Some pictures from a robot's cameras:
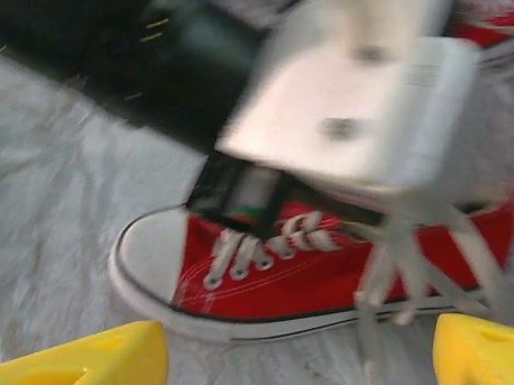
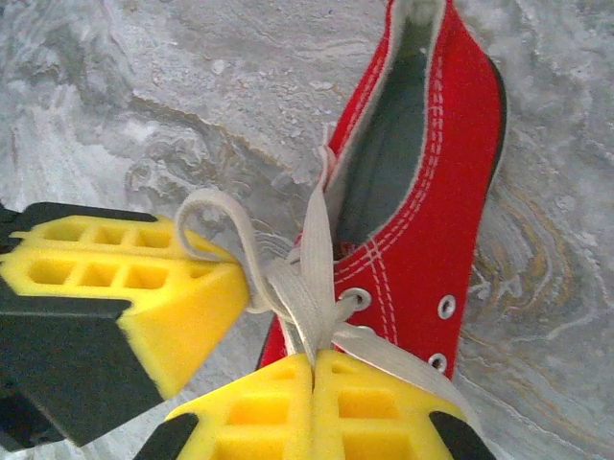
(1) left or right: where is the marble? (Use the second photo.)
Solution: left
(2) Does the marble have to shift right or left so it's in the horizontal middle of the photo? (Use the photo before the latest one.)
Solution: right
